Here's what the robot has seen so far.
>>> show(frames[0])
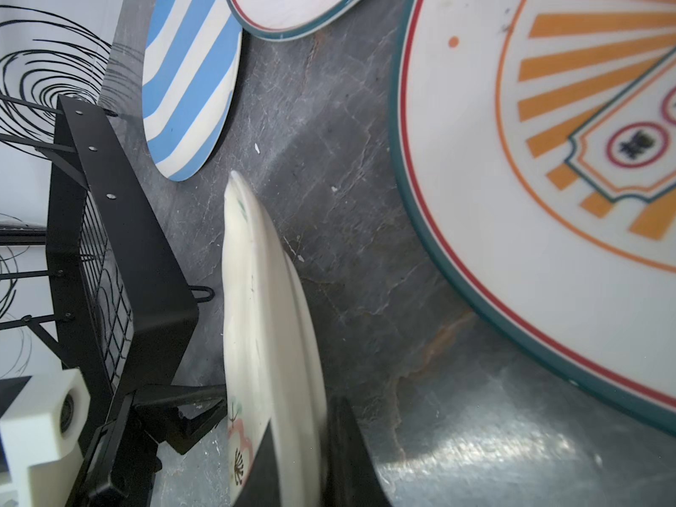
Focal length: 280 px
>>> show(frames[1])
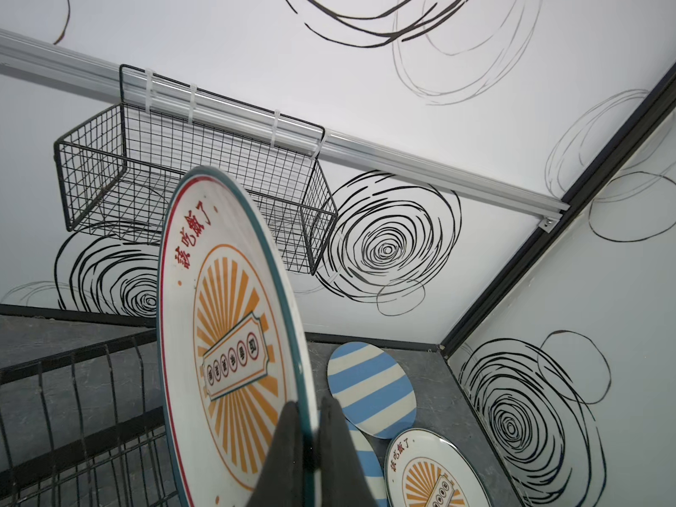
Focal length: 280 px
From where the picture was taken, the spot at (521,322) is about 26.7 inches away.
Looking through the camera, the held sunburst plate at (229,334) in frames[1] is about 6.3 inches away.
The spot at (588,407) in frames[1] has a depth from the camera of 21.6 inches.
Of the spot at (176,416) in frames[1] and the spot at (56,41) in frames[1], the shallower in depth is the spot at (176,416) in frames[1].
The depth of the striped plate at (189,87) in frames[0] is 10.3 inches.
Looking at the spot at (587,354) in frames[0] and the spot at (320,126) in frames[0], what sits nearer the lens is the spot at (587,354) in frames[0].
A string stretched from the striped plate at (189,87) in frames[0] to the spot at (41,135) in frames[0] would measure 21.7 inches.
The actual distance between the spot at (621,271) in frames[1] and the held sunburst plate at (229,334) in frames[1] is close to 26.3 inches.
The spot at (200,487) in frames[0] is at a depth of 11.4 inches.
